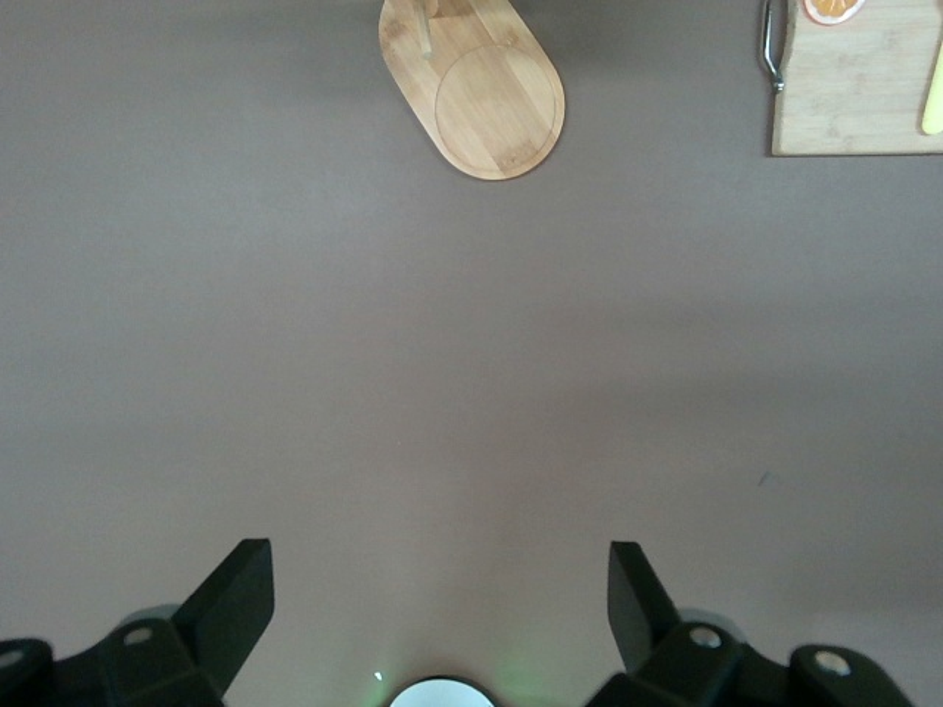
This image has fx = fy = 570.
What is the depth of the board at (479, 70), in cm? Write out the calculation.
Physical size ≈ 13.8 cm
Opposite edges: (414, 114), (533, 35)
Apparent size = √((533 - 414)² + (114 - 35)²) = 143 px
Depth = focal length · physical size / apparent size = 570 · 13.8 / 143 = 55.0 cm
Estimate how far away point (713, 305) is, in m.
0.609
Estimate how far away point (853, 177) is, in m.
0.580
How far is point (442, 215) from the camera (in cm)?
59.7
